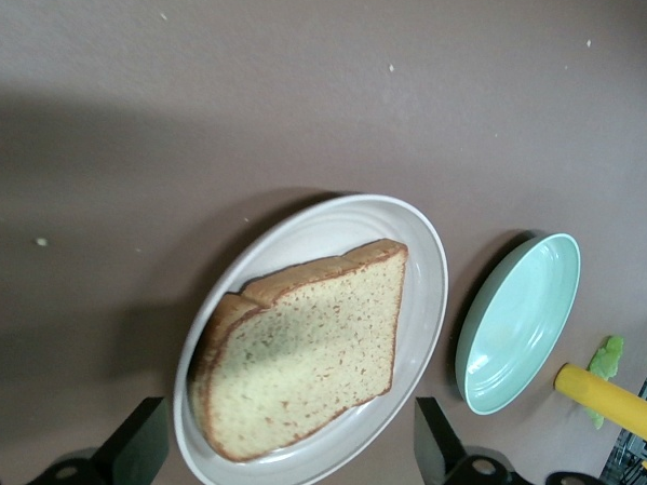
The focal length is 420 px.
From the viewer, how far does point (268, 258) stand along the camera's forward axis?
8.49 inches

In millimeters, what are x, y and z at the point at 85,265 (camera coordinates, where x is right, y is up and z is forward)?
(-99, -10, 173)

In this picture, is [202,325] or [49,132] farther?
[202,325]

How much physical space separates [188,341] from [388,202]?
0.430 ft

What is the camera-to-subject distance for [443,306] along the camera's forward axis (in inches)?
11.87

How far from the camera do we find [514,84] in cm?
31.5

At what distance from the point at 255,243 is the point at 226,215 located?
2.1 cm

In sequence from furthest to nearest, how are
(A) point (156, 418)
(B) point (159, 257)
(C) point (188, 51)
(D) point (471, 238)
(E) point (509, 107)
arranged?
(D) point (471, 238), (E) point (509, 107), (B) point (159, 257), (C) point (188, 51), (A) point (156, 418)

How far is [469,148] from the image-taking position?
30.7cm

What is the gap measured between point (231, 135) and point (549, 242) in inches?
13.28

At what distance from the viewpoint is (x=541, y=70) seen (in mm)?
331

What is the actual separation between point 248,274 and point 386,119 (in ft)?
0.400

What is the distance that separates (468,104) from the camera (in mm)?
289

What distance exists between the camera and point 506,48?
0.966 ft

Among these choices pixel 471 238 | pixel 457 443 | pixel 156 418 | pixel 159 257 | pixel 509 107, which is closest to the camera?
pixel 457 443

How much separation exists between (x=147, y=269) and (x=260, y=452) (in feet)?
0.416

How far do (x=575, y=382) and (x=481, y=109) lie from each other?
0.509 metres

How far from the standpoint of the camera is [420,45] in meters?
0.246

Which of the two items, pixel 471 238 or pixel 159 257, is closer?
pixel 159 257

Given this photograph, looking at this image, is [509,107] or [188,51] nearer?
[188,51]

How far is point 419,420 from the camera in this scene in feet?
0.462

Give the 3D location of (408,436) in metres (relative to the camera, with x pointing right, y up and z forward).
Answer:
(0.082, -0.187, 0.398)

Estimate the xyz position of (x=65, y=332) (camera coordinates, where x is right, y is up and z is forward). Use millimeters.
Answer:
(-111, -39, 176)
